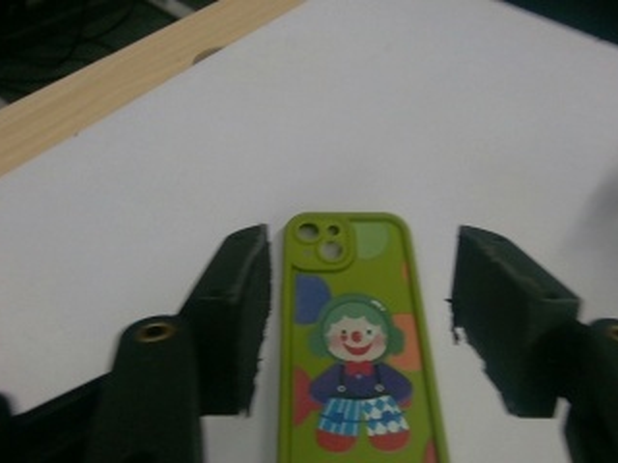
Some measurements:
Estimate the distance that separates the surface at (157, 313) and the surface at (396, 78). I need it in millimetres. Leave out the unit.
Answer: 264
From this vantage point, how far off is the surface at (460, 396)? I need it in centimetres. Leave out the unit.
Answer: 20.7
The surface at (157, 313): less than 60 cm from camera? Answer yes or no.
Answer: Yes.
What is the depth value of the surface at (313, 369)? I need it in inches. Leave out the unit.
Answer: 8.0
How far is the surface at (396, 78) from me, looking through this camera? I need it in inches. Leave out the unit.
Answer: 13.9
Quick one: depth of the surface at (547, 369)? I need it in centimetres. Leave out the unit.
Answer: 7.0
